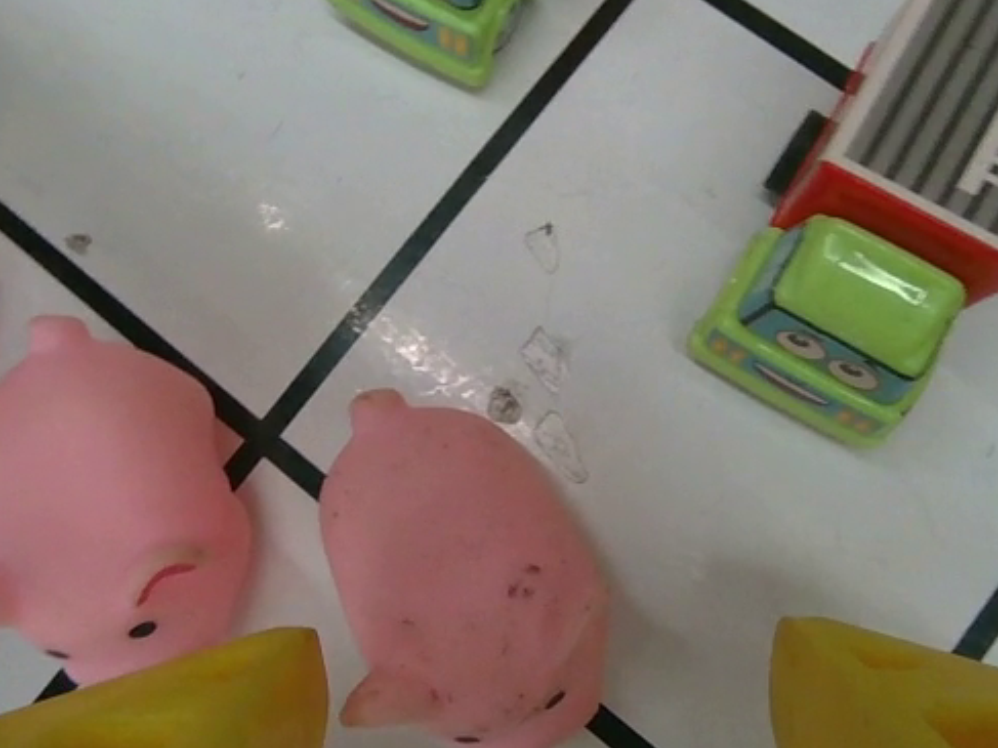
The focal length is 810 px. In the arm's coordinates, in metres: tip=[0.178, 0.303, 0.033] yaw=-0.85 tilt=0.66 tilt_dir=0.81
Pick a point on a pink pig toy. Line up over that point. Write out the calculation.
Pink pig toy: at (474, 595)
Spot straight below the gripper: (545, 663)
Error right in the image ≈ -0.008 m
Error up in the image ≈ 0.007 m
Image right, in the arm's axes = (cos(yaw), sin(yaw)) = (cos(-0.85), sin(-0.85)) = (0.660, -0.751)
Image up, in the arm's axes = (-sin(yaw), cos(yaw)) = (0.751, 0.660)
Move = error right × image right + error up × image up = -0.008 × (0.660, -0.751) + 0.007 × (0.751, 0.660) = (0.000, 0.011) m
New position = tip + move = (0.178, 0.303) + (0.000, 0.011) = (0.178, 0.314) m
Distance to move = √(0.000² + 0.011²) = 0.011 m
Lined up already (within 0.02 m)? 0.011 < 0.02, so yes
